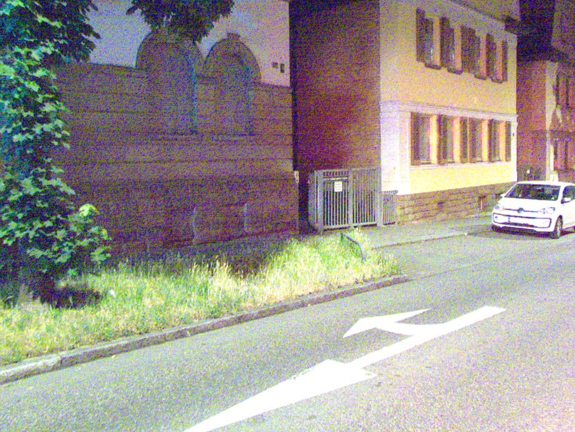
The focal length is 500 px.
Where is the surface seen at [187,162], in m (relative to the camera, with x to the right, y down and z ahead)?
(-1.92, -0.97, 9.32)

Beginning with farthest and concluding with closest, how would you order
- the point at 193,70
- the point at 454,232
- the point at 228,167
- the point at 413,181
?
the point at 413,181, the point at 454,232, the point at 228,167, the point at 193,70

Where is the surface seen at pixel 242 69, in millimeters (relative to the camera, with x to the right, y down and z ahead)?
(-964, -3009, 10473)

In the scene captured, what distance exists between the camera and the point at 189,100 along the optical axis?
945 cm

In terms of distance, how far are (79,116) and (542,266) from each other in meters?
8.31

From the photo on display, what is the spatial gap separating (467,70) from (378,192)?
670 centimetres

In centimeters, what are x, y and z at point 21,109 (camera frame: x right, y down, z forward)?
(-242, -93, 421)

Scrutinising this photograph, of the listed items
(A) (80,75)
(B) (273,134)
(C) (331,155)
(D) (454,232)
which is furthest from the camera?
(C) (331,155)

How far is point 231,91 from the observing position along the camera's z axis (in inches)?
403

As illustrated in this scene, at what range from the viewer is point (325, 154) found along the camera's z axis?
17.0m

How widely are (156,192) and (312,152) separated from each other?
9.37m

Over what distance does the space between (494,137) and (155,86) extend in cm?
1497

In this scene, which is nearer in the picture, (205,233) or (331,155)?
(205,233)

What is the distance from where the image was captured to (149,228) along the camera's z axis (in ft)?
28.6

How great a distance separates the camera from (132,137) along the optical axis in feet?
27.5

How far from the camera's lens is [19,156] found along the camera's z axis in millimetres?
4470

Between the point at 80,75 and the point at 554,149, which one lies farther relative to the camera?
the point at 554,149

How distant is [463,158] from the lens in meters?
18.3

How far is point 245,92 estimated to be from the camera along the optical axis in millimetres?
10546

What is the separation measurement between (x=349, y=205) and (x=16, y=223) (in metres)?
9.93

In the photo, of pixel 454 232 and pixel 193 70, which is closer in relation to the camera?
pixel 193 70

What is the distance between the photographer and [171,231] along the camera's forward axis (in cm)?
923

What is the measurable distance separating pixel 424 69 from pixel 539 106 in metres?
11.8
